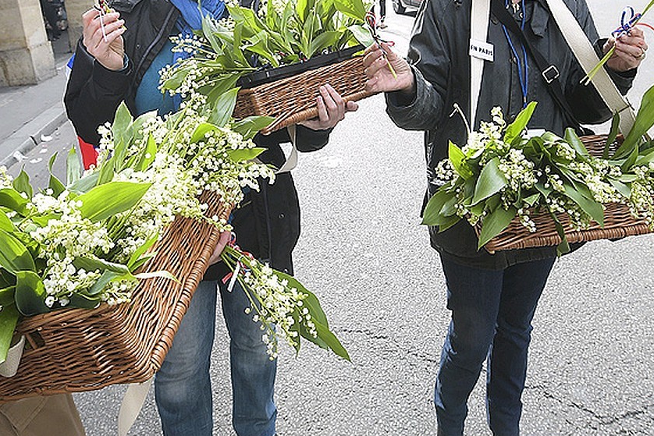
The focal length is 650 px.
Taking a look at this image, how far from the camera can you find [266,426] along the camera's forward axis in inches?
106

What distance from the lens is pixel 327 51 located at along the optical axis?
6.78 ft

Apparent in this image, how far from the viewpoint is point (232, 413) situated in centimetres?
306

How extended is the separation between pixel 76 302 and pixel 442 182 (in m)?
1.27

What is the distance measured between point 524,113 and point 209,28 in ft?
3.20

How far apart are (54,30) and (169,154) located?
22778 millimetres

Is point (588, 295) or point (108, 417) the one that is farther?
point (588, 295)

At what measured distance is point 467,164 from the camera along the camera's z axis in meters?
1.90

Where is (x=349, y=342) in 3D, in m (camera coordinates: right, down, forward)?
(0.12, 0.70, 3.64)

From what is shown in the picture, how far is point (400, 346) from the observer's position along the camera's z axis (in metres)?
3.58

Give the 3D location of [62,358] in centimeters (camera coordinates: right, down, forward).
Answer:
(-52, 28, 126)

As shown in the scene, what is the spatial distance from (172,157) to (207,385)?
3.73 ft

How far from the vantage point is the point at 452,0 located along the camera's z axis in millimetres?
2184

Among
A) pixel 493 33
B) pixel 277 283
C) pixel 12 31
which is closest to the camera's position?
pixel 277 283

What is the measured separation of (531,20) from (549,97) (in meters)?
0.25

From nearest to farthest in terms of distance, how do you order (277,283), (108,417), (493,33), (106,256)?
(106,256), (277,283), (493,33), (108,417)

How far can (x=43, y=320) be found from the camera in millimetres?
1199

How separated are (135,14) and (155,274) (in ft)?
3.79

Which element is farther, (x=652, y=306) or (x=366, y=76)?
(x=652, y=306)

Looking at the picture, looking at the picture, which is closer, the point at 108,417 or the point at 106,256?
the point at 106,256

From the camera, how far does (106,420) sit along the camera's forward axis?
3.14 m

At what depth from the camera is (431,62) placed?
2.19 m

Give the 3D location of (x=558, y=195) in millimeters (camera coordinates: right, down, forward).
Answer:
(643, -62, 1843)
